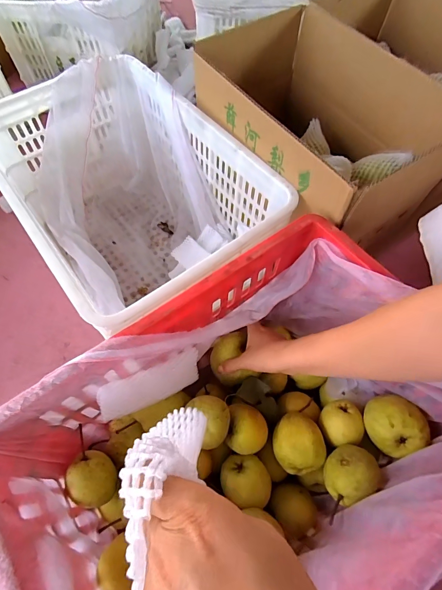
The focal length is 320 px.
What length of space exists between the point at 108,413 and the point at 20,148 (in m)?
0.58

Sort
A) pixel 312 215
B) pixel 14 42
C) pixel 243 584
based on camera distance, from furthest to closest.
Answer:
pixel 14 42, pixel 312 215, pixel 243 584

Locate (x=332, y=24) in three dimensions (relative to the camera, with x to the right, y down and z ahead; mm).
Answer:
(186, -453, 564)

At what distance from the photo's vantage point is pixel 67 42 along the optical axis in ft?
2.75

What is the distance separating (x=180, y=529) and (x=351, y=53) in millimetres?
695

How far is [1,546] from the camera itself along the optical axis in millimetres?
265

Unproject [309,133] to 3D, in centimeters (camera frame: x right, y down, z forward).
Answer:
(17.0, -31.0, 64.1)

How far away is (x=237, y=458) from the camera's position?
0.48 meters

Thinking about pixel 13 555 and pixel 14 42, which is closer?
pixel 13 555

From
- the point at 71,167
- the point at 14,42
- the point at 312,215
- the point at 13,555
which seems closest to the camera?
the point at 13,555

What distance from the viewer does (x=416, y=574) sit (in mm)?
264

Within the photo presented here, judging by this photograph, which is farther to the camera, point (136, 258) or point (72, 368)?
point (136, 258)

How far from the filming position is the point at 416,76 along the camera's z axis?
51.6 cm

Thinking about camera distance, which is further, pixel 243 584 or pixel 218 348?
pixel 218 348

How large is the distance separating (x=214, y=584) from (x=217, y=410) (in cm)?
32.1

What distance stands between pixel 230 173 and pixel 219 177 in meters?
0.04

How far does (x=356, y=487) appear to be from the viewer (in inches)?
16.30

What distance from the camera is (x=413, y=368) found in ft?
1.03

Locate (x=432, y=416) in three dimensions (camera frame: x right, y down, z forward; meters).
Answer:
(0.289, 0.166, 0.455)

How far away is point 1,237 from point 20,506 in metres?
0.64

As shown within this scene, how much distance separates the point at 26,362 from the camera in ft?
2.10

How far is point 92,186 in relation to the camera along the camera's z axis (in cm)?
81.7

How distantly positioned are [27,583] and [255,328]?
1.249ft
